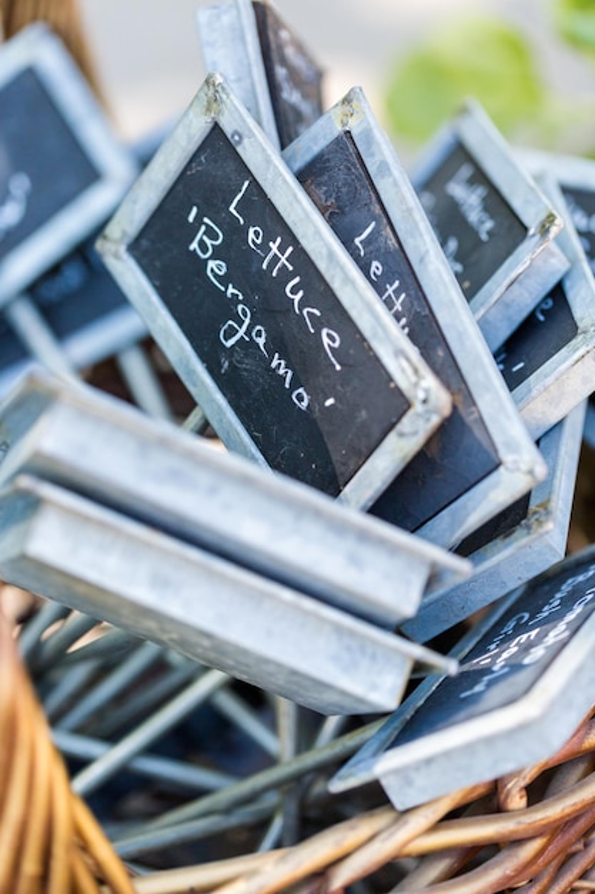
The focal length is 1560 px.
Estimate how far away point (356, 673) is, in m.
0.325
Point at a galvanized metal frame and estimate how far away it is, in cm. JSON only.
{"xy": [445, 316], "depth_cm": 35.2}
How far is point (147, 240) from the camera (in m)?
0.412
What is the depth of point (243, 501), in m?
0.314
